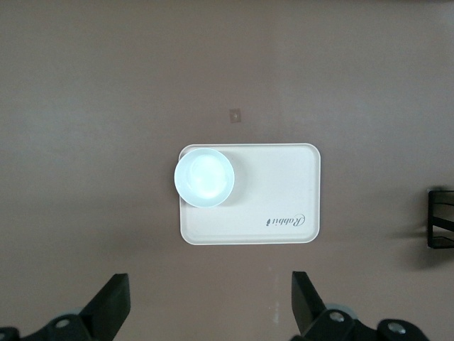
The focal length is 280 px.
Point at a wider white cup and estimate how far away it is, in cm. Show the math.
Location: (203, 172)
Edges: (174, 177), (234, 177)
Size in pixels = 234 - 174 = 60 px
Real size ≈ 12.0 cm
Depth = focal length * real size / size in pixels = 280 * 12.0 / 60 = 56.0 cm
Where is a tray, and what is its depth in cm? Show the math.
Location: (272, 207)
Edges: (249, 144), (250, 244)
Size in pixels = sqrt((250 - 249)^2 + (244 - 144)^2) = 100 px
Real size ≈ 22.0 cm
Depth = focal length * real size / size in pixels = 280 * 22.0 / 100 = 61.6 cm
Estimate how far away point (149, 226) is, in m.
0.606
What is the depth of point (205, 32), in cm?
57.8
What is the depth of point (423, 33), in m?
0.587
